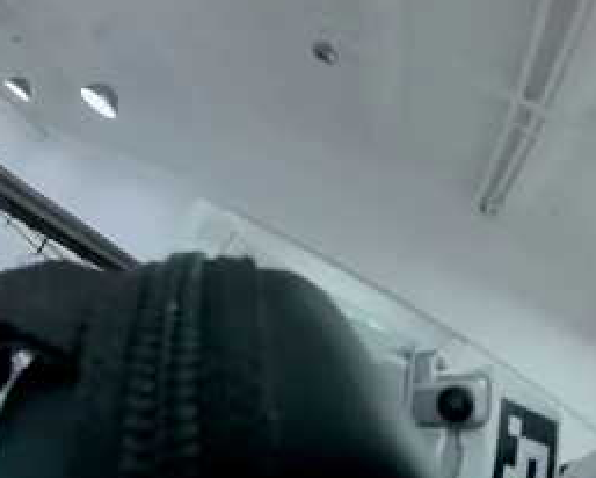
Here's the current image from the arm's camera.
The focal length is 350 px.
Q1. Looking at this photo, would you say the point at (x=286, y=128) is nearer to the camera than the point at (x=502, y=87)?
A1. no

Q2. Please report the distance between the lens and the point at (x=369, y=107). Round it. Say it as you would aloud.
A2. thirteen feet

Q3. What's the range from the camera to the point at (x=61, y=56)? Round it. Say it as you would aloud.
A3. sixteen feet

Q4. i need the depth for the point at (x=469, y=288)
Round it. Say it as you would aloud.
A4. eleven feet

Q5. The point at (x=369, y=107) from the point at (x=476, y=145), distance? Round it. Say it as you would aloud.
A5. four feet

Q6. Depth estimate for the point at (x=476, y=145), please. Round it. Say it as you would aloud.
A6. eleven feet

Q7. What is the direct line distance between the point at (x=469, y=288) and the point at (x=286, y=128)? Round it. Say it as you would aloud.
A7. ten feet

